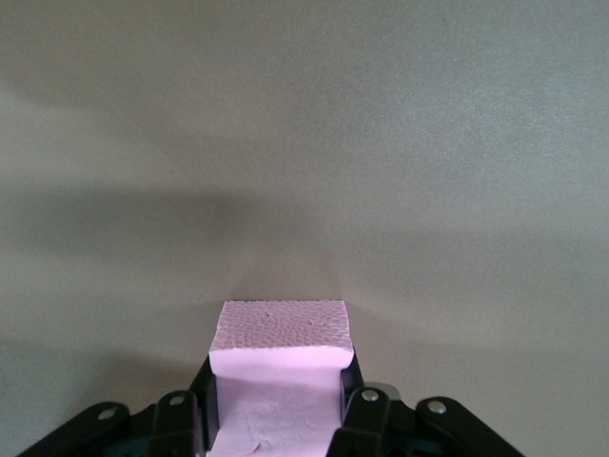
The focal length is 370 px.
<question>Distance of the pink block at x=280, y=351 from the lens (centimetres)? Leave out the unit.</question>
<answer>13.2</answer>
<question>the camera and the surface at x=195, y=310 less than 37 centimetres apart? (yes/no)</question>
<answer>yes</answer>
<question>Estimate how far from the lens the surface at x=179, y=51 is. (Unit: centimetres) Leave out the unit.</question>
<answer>16.9</answer>
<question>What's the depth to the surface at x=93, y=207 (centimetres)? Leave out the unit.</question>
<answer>18.1</answer>
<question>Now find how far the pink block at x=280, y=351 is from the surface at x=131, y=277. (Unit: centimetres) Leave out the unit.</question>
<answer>9.9</answer>
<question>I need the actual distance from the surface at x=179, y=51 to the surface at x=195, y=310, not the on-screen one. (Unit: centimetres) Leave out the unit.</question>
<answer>12.6</answer>
